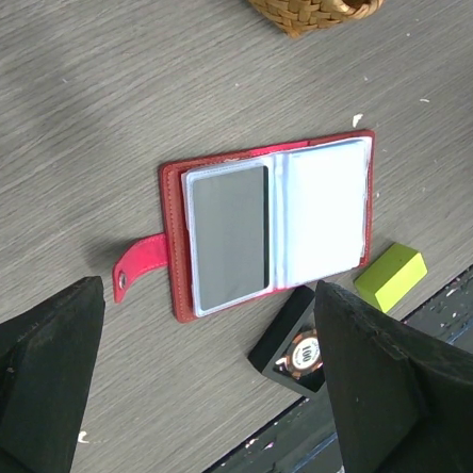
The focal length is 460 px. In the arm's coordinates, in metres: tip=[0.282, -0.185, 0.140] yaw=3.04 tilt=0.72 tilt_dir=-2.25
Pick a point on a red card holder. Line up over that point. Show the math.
Red card holder: pixel (157, 251)
Where the gripper would land: (111, 204)
Error right in the image: about 0.025 m
Error up in the image: about -0.032 m
Image right, in the arm's axes = (cos(yaw), sin(yaw)) = (cos(3.04), sin(3.04)) = (-0.995, 0.101)
Image up, in the arm's axes = (-sin(yaw), cos(yaw)) = (-0.101, -0.995)
Move = error right * image right + error up * image up = 0.025 * (-0.995, 0.101) + (-0.032) * (-0.101, -0.995) = (-0.022, 0.034) m
Goal = tip + move = (0.282, -0.185) + (-0.022, 0.034) = (0.260, -0.151) m
Distance to move = sqrt((-0.022)^2 + 0.034^2) = 0.040 m
Already lined up (within 0.02 m)? 0.040 >= 0.02, so no
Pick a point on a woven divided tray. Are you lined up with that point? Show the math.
Woven divided tray: pixel (307, 1)
Where the gripper would land: (111, 204)
Error right in the image: about 0.088 m
Error up in the image: about 0.103 m
Image right, in the arm's axes = (cos(yaw), sin(yaw)) = (cos(3.04), sin(3.04)) = (-0.995, 0.101)
Image up, in the arm's axes = (-sin(yaw), cos(yaw)) = (-0.101, -0.995)
Move = error right * image right + error up * image up = 0.088 * (-0.995, 0.101) + 0.103 * (-0.101, -0.995) = (-0.098, -0.094) m
Goal = tip + move = (0.282, -0.185) + (-0.098, -0.094) = (0.184, -0.279) m
Distance to move = sqrt((-0.098)^2 + (-0.094)^2) = 0.136 m
Lined up (within 0.02 m)? 0.136 >= 0.02, so no
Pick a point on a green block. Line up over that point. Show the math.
Green block: pixel (395, 271)
Where the gripper would land: (111, 204)
Error right in the image: about 0.209 m
Error up in the image: about -0.068 m
Image right, in the arm's axes = (cos(yaw), sin(yaw)) = (cos(3.04), sin(3.04)) = (-0.995, 0.101)
Image up, in the arm's axes = (-sin(yaw), cos(yaw)) = (-0.101, -0.995)
Move = error right * image right + error up * image up = 0.209 * (-0.995, 0.101) + (-0.068) * (-0.101, -0.995) = (-0.201, 0.089) m
Goal = tip + move = (0.282, -0.185) + (-0.201, 0.089) = (0.081, -0.096) m
Distance to move = sqrt((-0.201)^2 + 0.089^2) = 0.220 m
Already lined up (within 0.02 m)? 0.220 >= 0.02, so no
